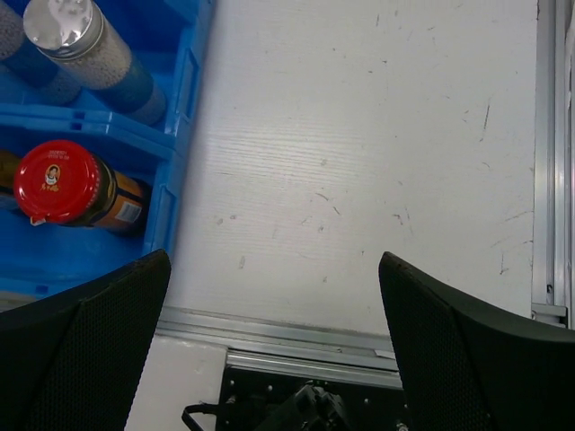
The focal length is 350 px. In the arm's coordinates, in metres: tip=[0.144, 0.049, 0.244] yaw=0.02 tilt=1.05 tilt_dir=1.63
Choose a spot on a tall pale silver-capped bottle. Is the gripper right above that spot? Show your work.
Tall pale silver-capped bottle: at (70, 30)
Spot straight below the gripper: (295, 270)
Error right in the image ≈ -0.166 m
Error up in the image ≈ 0.175 m
Image right, in the arm's axes = (cos(yaw), sin(yaw)) = (cos(0.02), sin(0.02)) = (1.000, 0.020)
Image up, in the arm's axes = (-sin(yaw), cos(yaw)) = (-0.020, 1.000)
Move = error right × image right + error up × image up = -0.166 × (1.000, 0.020) + 0.175 × (-0.020, 1.000) = (-0.170, 0.172) m
Target = tip + move = (0.144, 0.049) + (-0.170, 0.172) = (-0.026, 0.221) m
Distance to move = √((-0.170)² + 0.172²) = 0.242 m
Lined up (within 0.02 m)? 0.242 ≥ 0.02, so no
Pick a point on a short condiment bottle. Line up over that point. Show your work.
Short condiment bottle: at (65, 186)
Spot straight below the gripper: (295, 270)
Error right in the image ≈ -0.168 m
Error up in the image ≈ 0.058 m
Image right, in the arm's axes = (cos(yaw), sin(yaw)) = (cos(0.02), sin(0.02)) = (1.000, 0.020)
Image up, in the arm's axes = (-sin(yaw), cos(yaw)) = (-0.020, 1.000)
Move = error right × image right + error up × image up = -0.168 × (1.000, 0.020) + 0.058 × (-0.020, 1.000) = (-0.169, 0.055) m
Target = tip + move = (0.144, 0.049) + (-0.169, 0.055) = (-0.025, 0.104) m
Distance to move = √((-0.169)² + 0.055²) = 0.178 m
Lined up already (within 0.02 m)? 0.178 ≥ 0.02, so no
